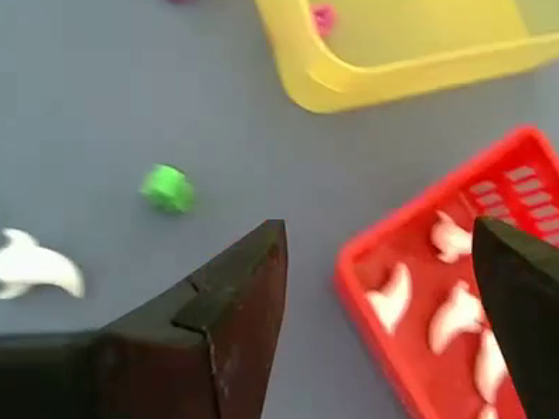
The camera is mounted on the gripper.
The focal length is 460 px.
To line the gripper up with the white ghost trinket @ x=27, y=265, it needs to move 12.2cm left.
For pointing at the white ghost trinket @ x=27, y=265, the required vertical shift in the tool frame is down.
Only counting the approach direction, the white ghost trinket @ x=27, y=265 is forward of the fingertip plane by 4.9cm.
